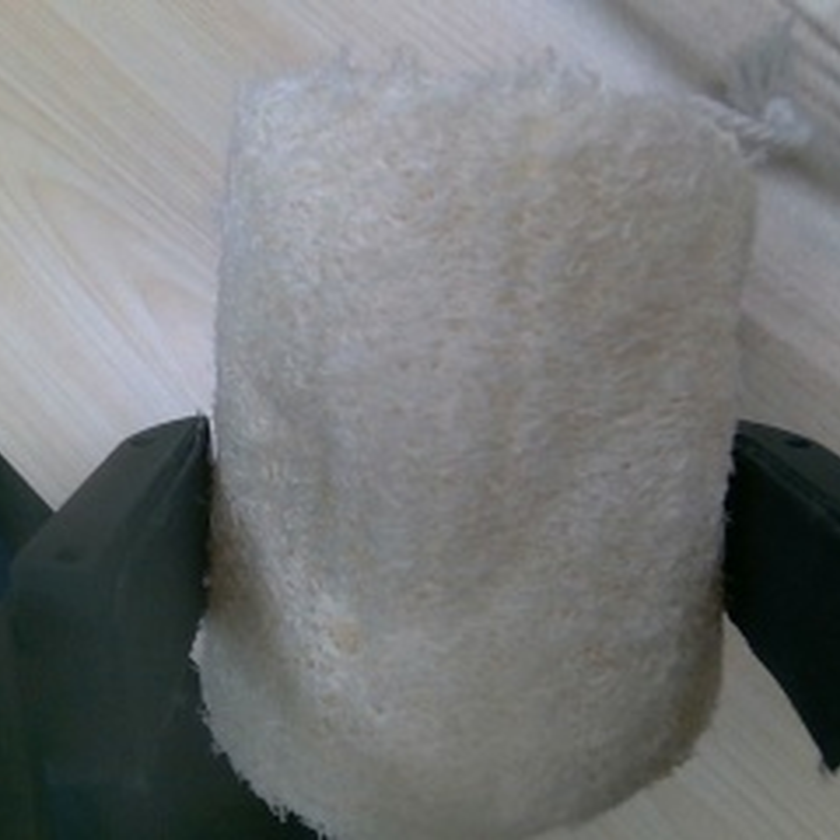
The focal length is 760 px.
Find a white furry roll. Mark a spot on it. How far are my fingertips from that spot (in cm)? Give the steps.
Where the fingertips would meet: pixel (450, 463), depth ≈ 11.2 cm
White furry roll: pixel (491, 222), depth ≈ 6.7 cm
Forward = object depth − fingertip depth = 6.7 − 11.2 = -4.5 cm
Right of the fingertips ≈ 0.0 cm
Down from the fingertips ≈ -2.4 cm
Total distance = √(forward² + right² + down²) = √((-4.5)² + 0.0² + (-2.4)²) = 5.1 cm
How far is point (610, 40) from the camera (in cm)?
13.7
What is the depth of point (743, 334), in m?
0.139
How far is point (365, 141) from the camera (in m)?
0.068
